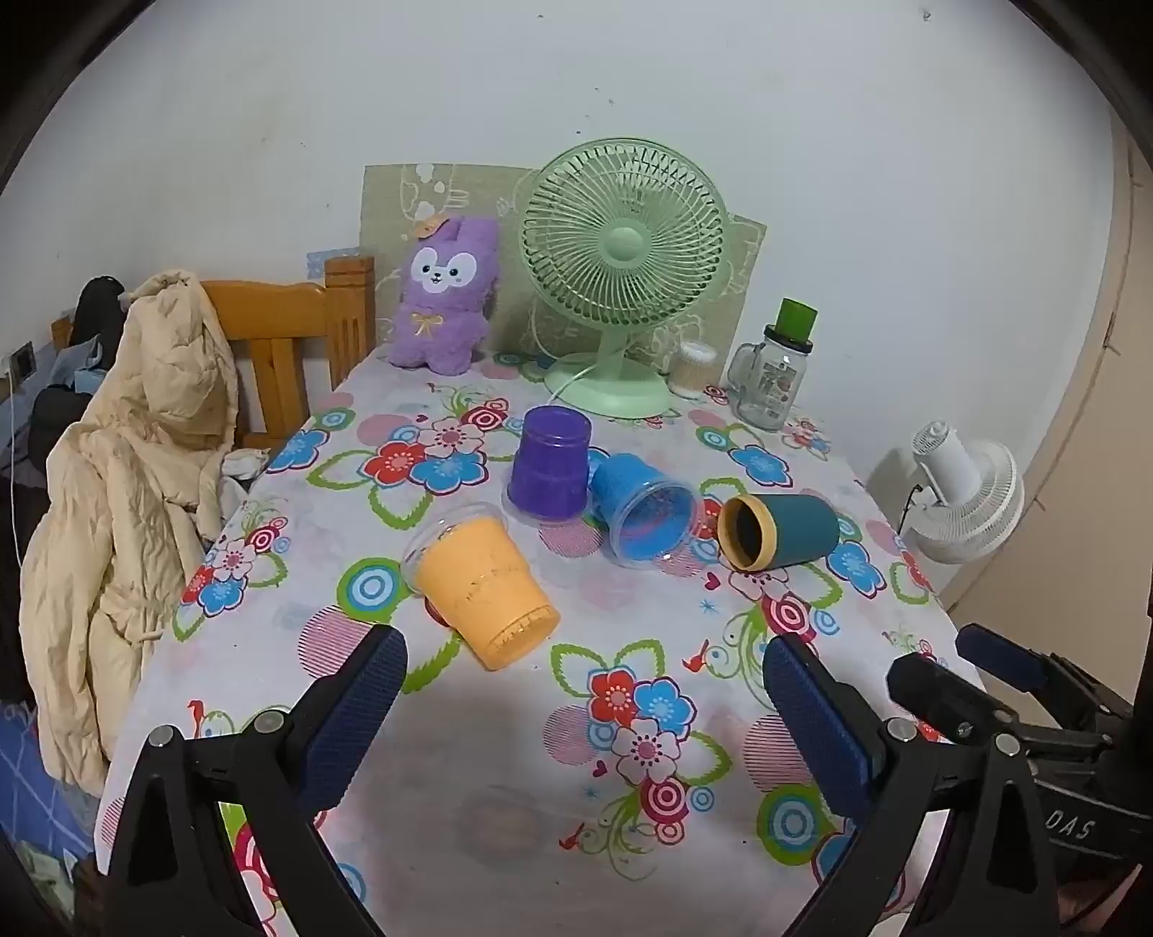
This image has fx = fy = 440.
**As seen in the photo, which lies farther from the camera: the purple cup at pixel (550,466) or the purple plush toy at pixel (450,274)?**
purple plush toy

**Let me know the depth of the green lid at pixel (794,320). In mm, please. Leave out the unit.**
508

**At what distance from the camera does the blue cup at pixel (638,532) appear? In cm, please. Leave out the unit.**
37.3

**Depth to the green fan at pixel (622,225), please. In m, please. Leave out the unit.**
0.360

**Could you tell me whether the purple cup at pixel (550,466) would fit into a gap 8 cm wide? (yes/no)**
Yes

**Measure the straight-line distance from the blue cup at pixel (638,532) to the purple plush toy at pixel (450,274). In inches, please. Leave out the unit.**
16.0

